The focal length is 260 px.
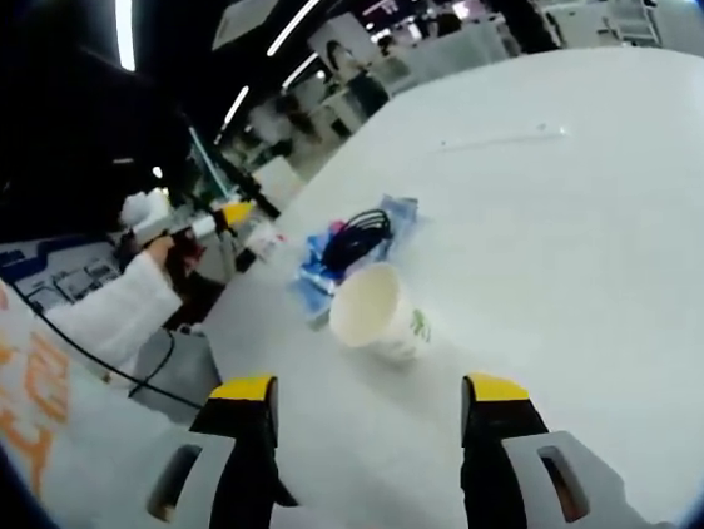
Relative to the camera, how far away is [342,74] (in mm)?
2919

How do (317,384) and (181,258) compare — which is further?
(181,258)

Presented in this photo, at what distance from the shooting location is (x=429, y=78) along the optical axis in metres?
0.900

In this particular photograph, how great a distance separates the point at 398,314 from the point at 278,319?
0.293 meters

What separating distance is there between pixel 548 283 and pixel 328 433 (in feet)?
0.818

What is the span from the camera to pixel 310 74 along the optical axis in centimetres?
379.2

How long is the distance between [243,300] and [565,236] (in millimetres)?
597

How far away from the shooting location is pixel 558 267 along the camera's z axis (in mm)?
183

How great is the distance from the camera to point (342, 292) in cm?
22.4

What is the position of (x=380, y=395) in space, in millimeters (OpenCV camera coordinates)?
(25, 122, 225)

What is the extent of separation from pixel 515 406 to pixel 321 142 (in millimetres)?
5299

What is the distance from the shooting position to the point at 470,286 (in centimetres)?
23.8

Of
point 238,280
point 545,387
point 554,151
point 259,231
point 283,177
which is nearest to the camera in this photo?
point 545,387

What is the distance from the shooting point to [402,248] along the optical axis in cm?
33.7

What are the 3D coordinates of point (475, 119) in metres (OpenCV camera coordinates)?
(0.247, -0.293, 0.438)

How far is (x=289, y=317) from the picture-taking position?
40.4 centimetres

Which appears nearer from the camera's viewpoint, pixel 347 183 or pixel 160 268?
pixel 160 268

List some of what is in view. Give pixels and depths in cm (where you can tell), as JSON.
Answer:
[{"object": "power strip", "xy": [499, 138], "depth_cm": 35.0}, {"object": "blue packet", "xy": [403, 219], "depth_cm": 34.5}, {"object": "cable", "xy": [355, 232]}, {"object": "tipped paper cup", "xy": [373, 312], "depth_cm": 21.3}]
